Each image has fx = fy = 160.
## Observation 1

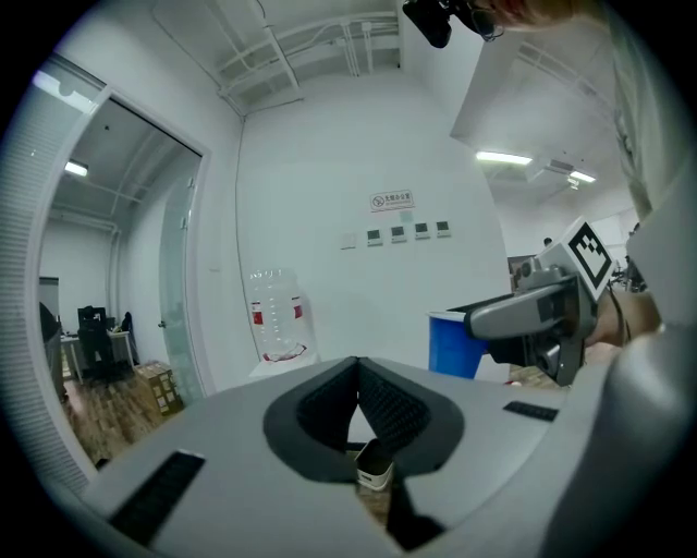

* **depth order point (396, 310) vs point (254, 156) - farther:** point (254, 156)
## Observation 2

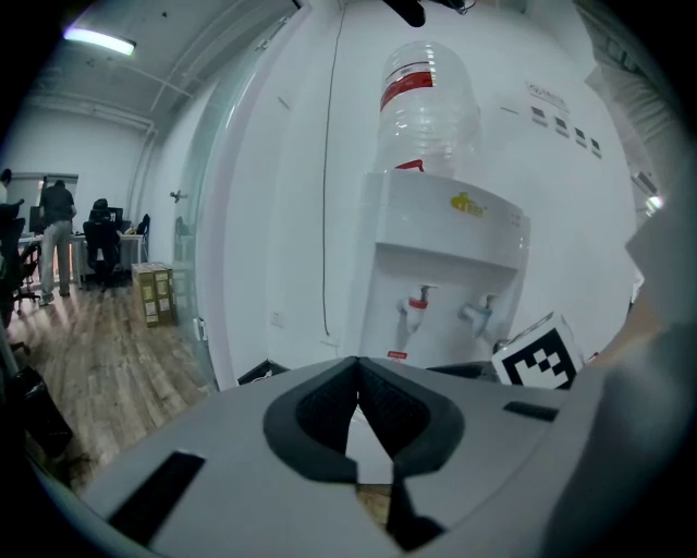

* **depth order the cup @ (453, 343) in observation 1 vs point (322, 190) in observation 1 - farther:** point (322, 190) in observation 1
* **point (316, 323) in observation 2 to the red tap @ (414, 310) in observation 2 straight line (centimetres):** 53.2
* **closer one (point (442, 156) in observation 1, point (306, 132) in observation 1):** point (442, 156) in observation 1
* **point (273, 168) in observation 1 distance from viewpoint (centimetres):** 104.1
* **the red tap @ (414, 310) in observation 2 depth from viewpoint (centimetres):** 19.7
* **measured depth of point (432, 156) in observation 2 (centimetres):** 26.8
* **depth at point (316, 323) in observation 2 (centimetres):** 65.8
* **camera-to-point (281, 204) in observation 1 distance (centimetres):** 101.1
